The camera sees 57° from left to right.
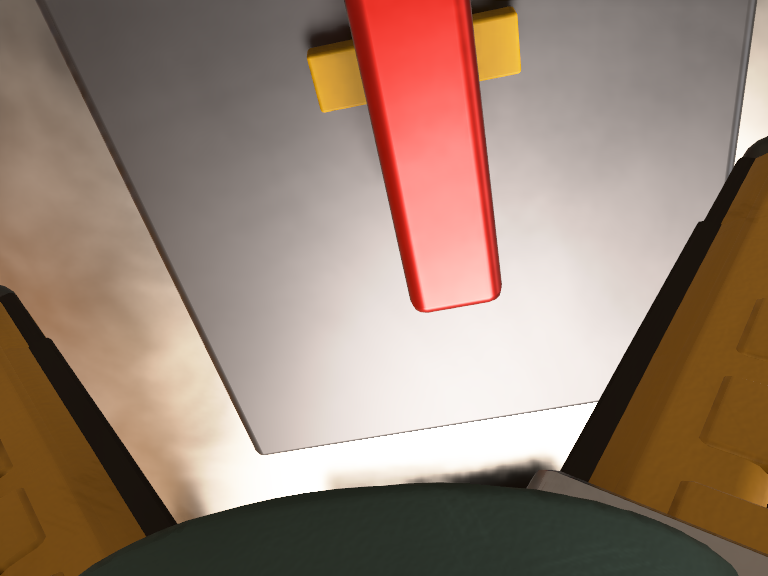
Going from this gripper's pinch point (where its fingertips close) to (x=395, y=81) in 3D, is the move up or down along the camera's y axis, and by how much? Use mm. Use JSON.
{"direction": "up", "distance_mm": 41}

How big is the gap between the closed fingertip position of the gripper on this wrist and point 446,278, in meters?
0.058

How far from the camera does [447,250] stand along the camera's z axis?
16.8 centimetres

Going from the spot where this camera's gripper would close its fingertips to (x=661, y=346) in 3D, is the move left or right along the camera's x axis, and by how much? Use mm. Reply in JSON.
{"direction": "right", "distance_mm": 32}

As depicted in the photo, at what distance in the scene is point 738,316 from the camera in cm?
7.5

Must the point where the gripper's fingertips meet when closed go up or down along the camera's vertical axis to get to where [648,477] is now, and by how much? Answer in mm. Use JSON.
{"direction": "down", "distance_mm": 17}

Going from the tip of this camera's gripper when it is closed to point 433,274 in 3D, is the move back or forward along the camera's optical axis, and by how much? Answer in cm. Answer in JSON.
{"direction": "forward", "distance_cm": 5.4}

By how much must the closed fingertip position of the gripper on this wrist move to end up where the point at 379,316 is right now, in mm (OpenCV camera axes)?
(0, 10, 121)

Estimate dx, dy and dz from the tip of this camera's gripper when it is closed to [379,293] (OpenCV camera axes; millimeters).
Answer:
(0, 2, 115)

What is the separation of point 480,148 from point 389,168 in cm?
2.0

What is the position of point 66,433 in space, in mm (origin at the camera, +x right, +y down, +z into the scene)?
(-37, 17, 83)

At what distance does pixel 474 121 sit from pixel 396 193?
0.024 m

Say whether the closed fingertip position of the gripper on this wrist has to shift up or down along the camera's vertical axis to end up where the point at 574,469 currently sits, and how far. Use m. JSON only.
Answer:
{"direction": "down", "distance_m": 0.018}

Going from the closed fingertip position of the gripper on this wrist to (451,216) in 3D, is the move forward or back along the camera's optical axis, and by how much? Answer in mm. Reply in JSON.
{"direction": "forward", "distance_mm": 44}

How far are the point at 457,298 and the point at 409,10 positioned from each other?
73mm

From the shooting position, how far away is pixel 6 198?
0.220m

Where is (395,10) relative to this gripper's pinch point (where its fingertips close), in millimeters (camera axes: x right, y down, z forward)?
(3, -52, 14)

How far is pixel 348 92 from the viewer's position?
183 mm

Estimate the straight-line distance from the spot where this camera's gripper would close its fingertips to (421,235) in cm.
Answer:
4.9

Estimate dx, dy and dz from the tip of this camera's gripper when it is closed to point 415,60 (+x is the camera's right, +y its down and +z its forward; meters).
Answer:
(0.008, -0.045, 0.020)
